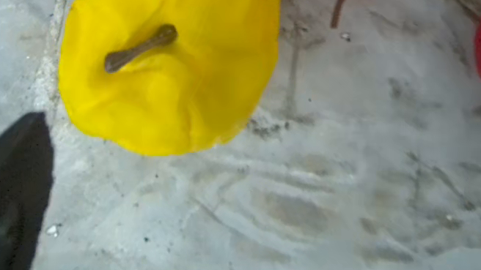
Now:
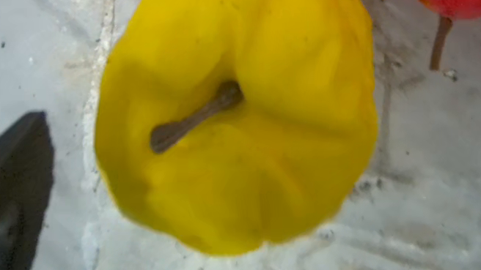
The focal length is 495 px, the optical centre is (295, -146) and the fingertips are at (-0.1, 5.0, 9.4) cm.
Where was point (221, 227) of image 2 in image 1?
[154, 130]
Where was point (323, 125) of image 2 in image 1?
[236, 48]
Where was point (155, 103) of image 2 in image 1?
[108, 37]
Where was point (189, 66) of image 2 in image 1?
[136, 10]
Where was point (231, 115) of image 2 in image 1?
[167, 47]
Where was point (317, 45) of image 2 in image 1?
out of view
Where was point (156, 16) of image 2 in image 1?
out of view
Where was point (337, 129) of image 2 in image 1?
[246, 49]
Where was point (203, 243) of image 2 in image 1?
[139, 143]
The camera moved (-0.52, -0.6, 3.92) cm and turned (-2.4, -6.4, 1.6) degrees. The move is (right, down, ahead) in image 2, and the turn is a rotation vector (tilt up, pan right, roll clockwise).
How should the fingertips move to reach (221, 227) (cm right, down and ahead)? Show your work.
Same point in image 1: (154, 130)
Lens distortion: small
Corrected for the turn = (154, 130) rotated by (2.4, 6.4, -1.6) degrees = (222, 100)
Disparity in y = 100 - 227 = -127 px
Pixels from centre = 100 - (-146) = 246 px
Depth = (focal length * move down - pixels from centre * move ahead) / disparity = (495 * (-0.6) - 246 * 3.92) / (-127) = (-297 - 964.32) / (-127) = -1261.32 / (-127) = 9.9 cm
Right of the camera ~ -1.5 cm
Down from the camera ~ 7.0 cm
From the fingertips = (right, down, depth) - fingertips = (-1.5, 7.0, 9.9) - (-0.1, 5.0, 9.4) = (-1.4, 2.0, 0.5) cm
Between the fingers? no
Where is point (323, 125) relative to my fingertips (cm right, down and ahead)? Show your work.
Same point in image 1: (236, 48)
Lens distortion: small
Corrected for the turn = (236, 48) rotated by (2.4, 6.4, -1.6) degrees = (297, 24)
Disparity in y = 24 - 125 = -101 px
Pixels from centre = 24 - (-146) = 170 px
Depth = (focal length * move down - pixels from centre * move ahead) / disparity = (495 * (-0.6) - 170 * 3.92) / (-101) = (-297 - 666.4) / (-101) = -963.4 / (-101) = 9.5 cm
Right of the camera ~ 0.6 cm
Down from the camera ~ 4.9 cm
From the fingertips = (right, down, depth) - fingertips = (0.6, 4.9, 9.5) - (-0.1, 5.0, 9.4) = (0.7, -0.1, 0.1) cm
Between the fingers? yes
